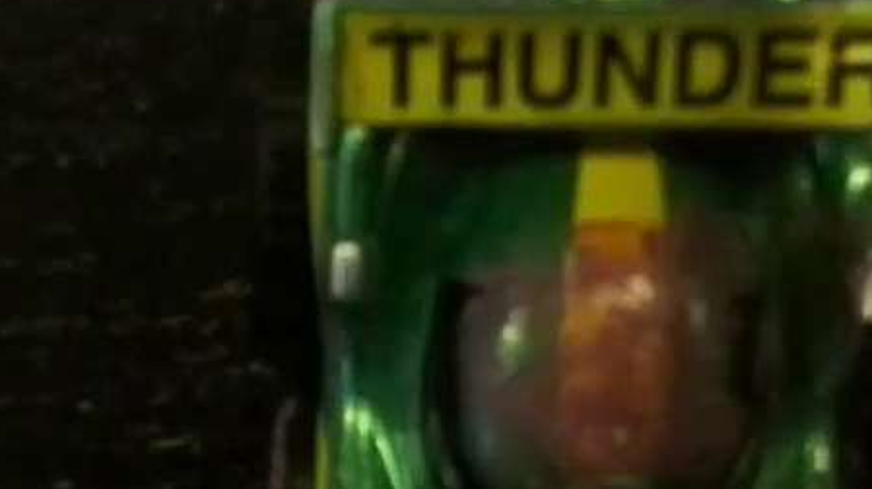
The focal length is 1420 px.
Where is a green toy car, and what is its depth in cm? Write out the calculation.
Pixel: (616, 158)
Edge pixels: (320, 328), (856, 335)
Size in pixels = √((856 - 320)² + (335 - 328)²) = 536 px
Physical size ≈ 4.8 cm
Distance = focal length × physical size / size in pixels = 1420 × 4.8 / 536 = 12.7 cm
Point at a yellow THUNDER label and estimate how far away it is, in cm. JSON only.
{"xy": [789, 66], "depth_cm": 11.7}
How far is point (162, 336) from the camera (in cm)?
16.8
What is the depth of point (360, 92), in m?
0.122
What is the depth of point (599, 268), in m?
0.122
